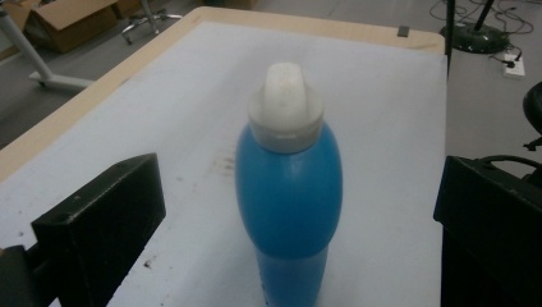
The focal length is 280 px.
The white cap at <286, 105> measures 0.031 m across.
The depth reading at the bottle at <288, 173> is 0.118 m.
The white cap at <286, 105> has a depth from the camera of 0.111 m.
